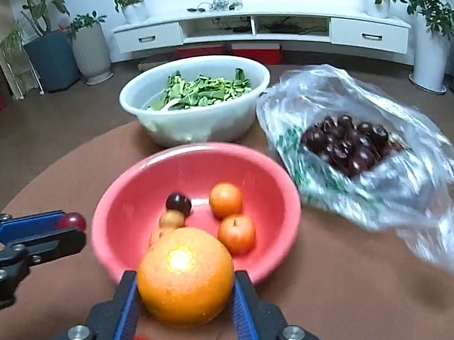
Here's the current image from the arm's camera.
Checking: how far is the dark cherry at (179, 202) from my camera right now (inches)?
Roughly 12.6 in.
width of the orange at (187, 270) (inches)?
Somewhere near 1.5 in.
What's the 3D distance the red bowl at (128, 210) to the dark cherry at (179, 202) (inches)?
Looks like 2.2 in.
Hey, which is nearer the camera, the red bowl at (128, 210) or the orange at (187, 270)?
The orange is closest.
